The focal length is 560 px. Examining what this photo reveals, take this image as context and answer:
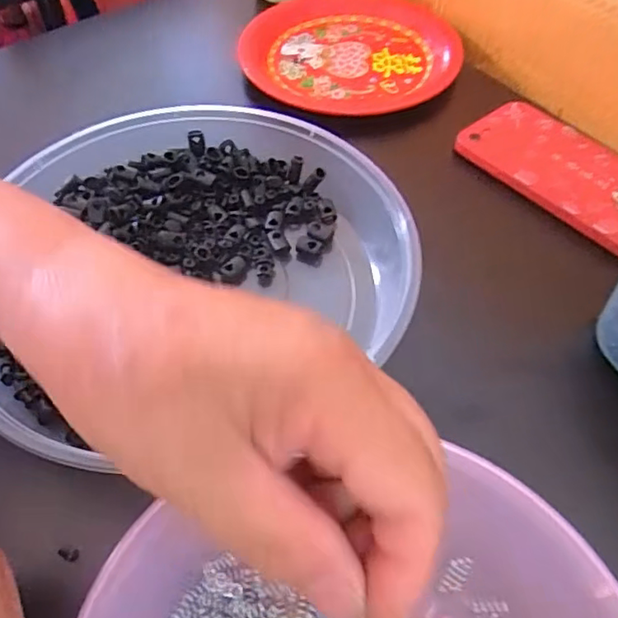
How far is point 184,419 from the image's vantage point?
0.423 feet

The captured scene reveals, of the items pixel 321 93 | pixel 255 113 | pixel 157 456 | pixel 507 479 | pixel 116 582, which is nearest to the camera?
pixel 157 456

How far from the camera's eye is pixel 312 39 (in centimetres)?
45.5

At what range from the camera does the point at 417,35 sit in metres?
0.448

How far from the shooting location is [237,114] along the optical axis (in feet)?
1.122

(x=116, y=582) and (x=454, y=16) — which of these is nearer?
(x=116, y=582)

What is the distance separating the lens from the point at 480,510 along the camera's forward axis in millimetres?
223

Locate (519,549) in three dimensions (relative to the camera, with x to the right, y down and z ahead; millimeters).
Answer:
(79, 92, 217)

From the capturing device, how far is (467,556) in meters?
0.225

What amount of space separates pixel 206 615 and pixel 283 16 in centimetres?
43.9

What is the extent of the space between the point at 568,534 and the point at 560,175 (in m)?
0.229

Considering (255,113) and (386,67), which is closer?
(255,113)

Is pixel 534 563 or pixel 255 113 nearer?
pixel 534 563

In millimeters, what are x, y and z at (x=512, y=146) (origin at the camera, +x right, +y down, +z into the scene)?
(129, -104, 368)

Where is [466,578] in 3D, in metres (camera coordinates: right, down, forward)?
(0.062, 0.107, 0.224)

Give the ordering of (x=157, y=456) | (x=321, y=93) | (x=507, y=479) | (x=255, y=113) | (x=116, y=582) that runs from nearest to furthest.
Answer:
(x=157, y=456) → (x=116, y=582) → (x=507, y=479) → (x=255, y=113) → (x=321, y=93)

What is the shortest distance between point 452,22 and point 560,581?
388 mm

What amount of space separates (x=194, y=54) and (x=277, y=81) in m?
0.149

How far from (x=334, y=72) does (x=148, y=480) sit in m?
0.372

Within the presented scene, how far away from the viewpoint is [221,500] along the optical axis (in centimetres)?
13.6

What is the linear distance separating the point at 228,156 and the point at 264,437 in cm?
24.8

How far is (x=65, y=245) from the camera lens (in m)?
0.154

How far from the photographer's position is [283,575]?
142mm
